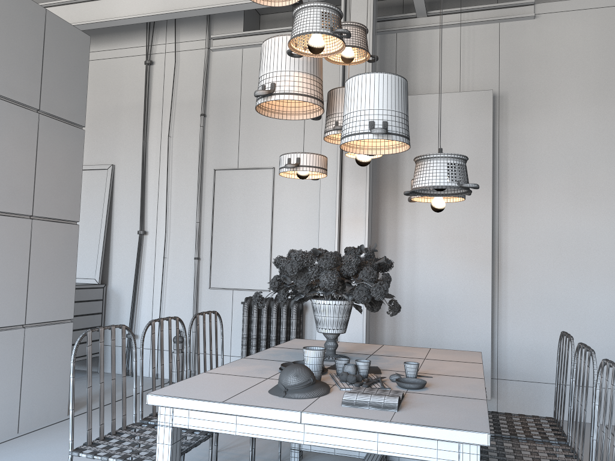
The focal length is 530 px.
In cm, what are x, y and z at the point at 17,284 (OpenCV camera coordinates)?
(-213, 40, 392)

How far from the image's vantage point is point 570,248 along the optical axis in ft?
15.9

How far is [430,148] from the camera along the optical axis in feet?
16.8

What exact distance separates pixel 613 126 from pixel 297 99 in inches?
132

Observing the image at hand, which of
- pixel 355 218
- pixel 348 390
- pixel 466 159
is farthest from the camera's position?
pixel 355 218

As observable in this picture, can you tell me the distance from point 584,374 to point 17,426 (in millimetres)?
3804

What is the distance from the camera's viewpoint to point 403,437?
1.77m

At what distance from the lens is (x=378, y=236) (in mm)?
5192

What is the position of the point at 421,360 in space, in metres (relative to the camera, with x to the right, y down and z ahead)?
(0.64, 0.72, 2.96)

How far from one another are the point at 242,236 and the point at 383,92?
376 centimetres

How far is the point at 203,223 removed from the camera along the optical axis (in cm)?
596

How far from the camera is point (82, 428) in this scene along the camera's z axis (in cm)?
409

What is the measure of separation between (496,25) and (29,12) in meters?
4.11

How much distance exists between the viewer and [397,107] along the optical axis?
7.37 feet

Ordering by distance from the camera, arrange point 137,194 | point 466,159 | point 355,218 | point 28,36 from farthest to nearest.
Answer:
point 137,194, point 355,218, point 28,36, point 466,159

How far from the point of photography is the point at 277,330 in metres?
5.37

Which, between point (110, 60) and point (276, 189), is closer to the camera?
point (276, 189)

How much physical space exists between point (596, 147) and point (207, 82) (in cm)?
408

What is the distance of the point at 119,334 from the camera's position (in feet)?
20.3

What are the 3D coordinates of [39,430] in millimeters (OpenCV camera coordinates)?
(-2023, 1511, 4018)

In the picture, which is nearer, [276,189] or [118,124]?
[276,189]

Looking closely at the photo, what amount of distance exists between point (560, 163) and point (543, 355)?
5.80 ft

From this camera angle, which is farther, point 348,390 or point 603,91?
point 603,91
